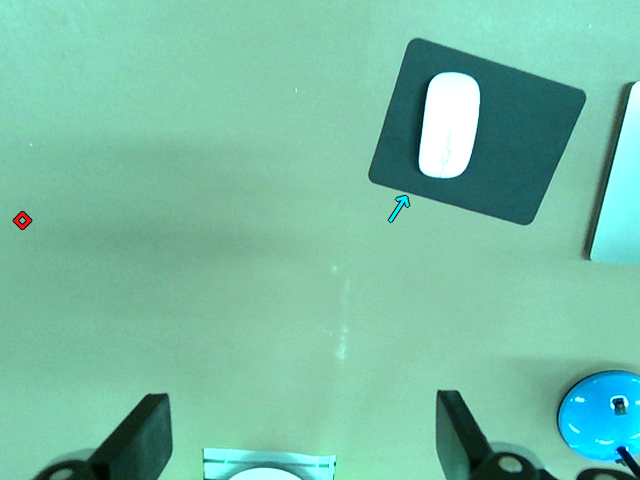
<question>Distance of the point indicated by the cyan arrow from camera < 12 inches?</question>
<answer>No</answer>
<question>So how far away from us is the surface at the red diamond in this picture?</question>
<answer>The surface at the red diamond sits 21.5 inches from the camera.</answer>
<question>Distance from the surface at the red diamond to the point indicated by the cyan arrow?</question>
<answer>The point indicated by the cyan arrow and the surface at the red diamond are 18.1 inches apart.</answer>
